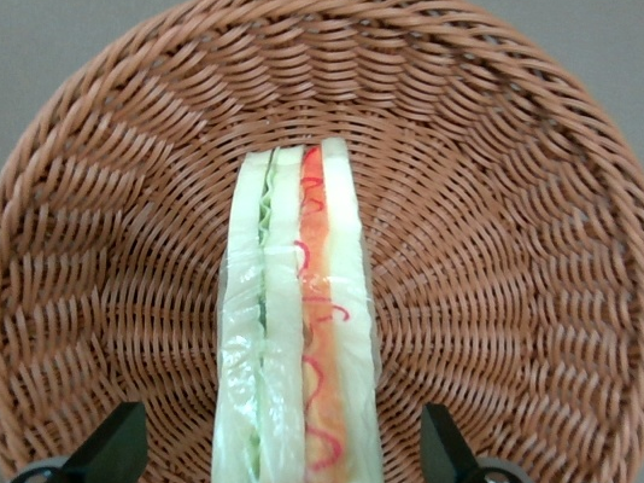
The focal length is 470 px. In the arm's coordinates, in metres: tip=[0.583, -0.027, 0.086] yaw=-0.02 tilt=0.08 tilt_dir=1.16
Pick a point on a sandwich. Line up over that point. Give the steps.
Sandwich: at (298, 350)
Spot straight below the gripper: (287, 411)
Gap right in the picture ≈ 0.005 m
Gap up in the picture ≈ 0.026 m
Picture right, in the arm's axes = (cos(yaw), sin(yaw)) = (cos(-0.02), sin(-0.02)) = (1.000, -0.020)
Picture up, in the arm's axes = (-sin(yaw), cos(yaw)) = (0.020, 1.000)
Move = gap right * picture right + gap up * picture up = 0.005 * (1.000, -0.020) + 0.026 * (0.020, 1.000) = (0.006, 0.026) m
Target = tip + move = (0.583, -0.027) + (0.006, 0.026) = (0.589, -0.001) m
Distance to move = sqrt(0.006^2 + 0.026^2) = 0.027 m
Already lined up (within 0.02 m)? 0.027 >= 0.02, so no
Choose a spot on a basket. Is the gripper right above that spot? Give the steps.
Basket: at (510, 182)
Spot straight below the gripper: (287, 411)
Gap right in the picture ≈ 0.106 m
Gap up in the picture ≈ 0.083 m
Picture right, in the arm's axes = (cos(yaw), sin(yaw)) = (cos(-0.02), sin(-0.02)) = (1.000, -0.020)
Picture up, in the arm's axes = (-sin(yaw), cos(yaw)) = (0.020, 1.000)
Move = gap right * picture right + gap up * picture up = 0.106 * (1.000, -0.020) + 0.083 * (0.020, 1.000) = (0.108, 0.081) m
Target = tip + move = (0.583, -0.027) + (0.108, 0.081) = (0.691, 0.054) m
Distance to move = sqrt(0.108^2 + 0.081^2) = 0.135 m
Lined up (within 0.02 m)? 0.135 >= 0.02, so no
